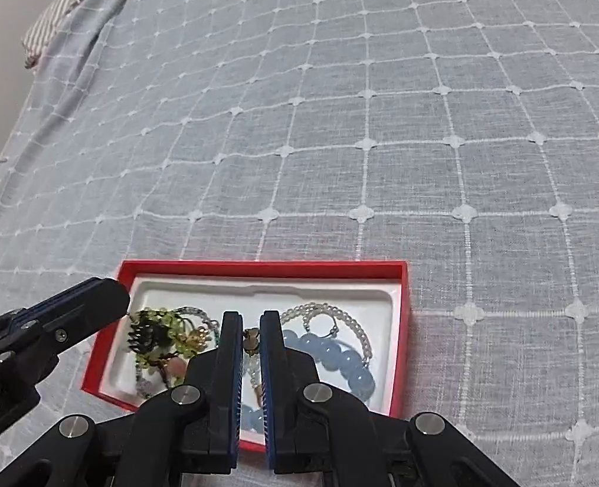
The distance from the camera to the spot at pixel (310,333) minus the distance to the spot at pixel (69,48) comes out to -49.1 cm.
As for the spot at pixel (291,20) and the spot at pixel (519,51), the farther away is the spot at pixel (291,20).
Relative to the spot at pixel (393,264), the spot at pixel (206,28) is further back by 42.0 cm.
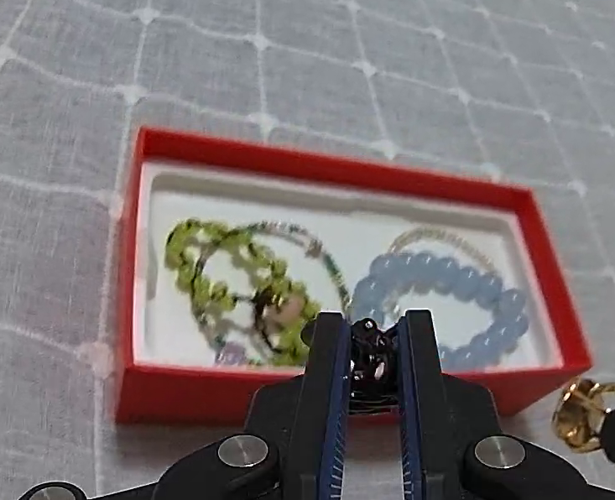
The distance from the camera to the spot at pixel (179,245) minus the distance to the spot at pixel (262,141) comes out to -9.6 cm.
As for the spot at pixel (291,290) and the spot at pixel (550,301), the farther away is the spot at pixel (550,301).
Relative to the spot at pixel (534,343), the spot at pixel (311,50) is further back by 12.2 cm.
